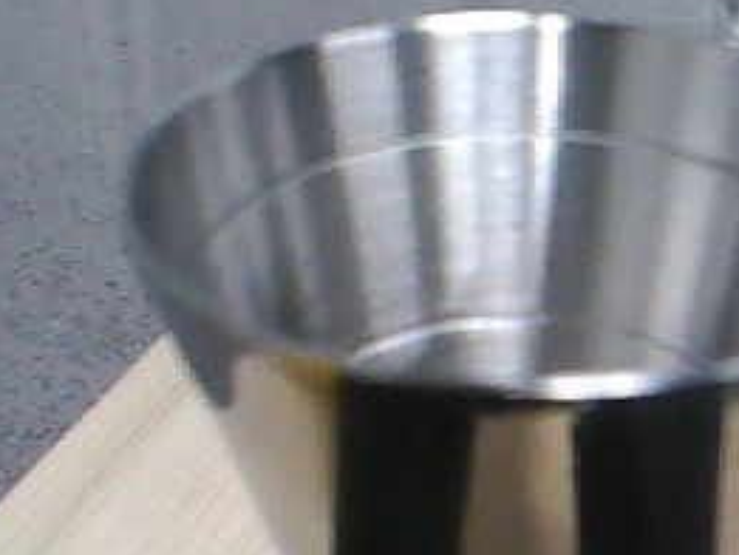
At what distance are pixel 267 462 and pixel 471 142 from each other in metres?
0.037

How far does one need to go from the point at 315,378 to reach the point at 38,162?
43.1 centimetres

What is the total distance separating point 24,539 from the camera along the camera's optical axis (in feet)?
0.951

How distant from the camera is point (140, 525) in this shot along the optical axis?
0.293 metres

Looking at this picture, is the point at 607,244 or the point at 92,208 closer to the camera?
the point at 607,244

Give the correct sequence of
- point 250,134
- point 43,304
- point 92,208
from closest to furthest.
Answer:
1. point 250,134
2. point 43,304
3. point 92,208

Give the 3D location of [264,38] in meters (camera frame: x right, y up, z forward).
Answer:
(-0.043, 0.099, 0.588)

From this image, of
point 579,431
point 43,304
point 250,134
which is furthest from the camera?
point 43,304

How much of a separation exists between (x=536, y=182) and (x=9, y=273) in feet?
1.093

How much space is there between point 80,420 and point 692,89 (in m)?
0.247

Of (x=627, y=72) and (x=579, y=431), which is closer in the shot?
(x=579, y=431)

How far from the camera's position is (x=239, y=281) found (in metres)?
0.095

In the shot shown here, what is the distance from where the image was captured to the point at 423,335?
108 millimetres

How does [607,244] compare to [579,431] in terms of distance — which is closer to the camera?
[579,431]

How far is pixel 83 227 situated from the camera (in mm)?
442

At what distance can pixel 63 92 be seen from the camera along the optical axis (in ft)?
1.752

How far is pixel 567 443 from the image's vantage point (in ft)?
0.212

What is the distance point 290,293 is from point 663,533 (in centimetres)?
3.8

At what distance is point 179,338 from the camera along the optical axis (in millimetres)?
76

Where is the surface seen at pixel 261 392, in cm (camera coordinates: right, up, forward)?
(-0.5, -0.6, 7.0)

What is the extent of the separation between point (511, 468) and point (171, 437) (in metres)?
0.259

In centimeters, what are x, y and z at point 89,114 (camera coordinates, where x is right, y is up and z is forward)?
(-10.0, 5.9, 51.7)

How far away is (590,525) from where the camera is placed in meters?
0.070
